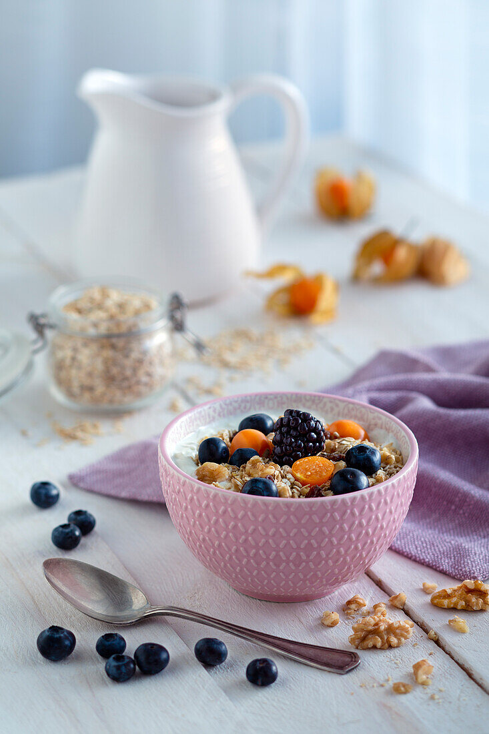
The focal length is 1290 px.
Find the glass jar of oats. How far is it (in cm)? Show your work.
Position in the image: (110, 343)
Edge pixels: (34, 349), (192, 335)
Span in pixels = √((192 - 34)² + (349 - 335)²) = 159 px
Real span ≈ 9.5 cm
Depth = focal length · real span / span in pixels = 1290 · 9.5 / 159 = 77.1 cm
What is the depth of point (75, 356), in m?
0.761
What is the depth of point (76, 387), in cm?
76.4
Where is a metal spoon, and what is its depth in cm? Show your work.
Position in the image: (137, 606)
Edge pixels: (45, 575), (355, 666)
Span in pixels = √((355 - 45)² + (666 - 575)²) = 323 px
Real span ≈ 14.9 cm
Depth = focal length · real span / span in pixels = 1290 · 14.9 / 323 = 59.5 cm
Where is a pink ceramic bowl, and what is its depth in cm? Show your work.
Position in the image: (286, 525)
Edge pixels: (167, 505), (407, 507)
Span in pixels = √((407 - 167)² + (507 - 505)²) = 240 px
Real span ≈ 10.5 cm
Depth = focal length · real span / span in pixels = 1290 · 10.5 / 240 = 56.4 cm
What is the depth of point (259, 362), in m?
0.834
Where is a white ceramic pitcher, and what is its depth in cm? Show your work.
Position in the image: (175, 181)
Edge pixels: (145, 278), (206, 85)
Span in pixels = √((206 - 145)² + (278 - 85)²) = 202 px
Real span ≈ 14.0 cm
Depth = focal length · real span / span in pixels = 1290 · 14.0 / 202 = 89.4 cm
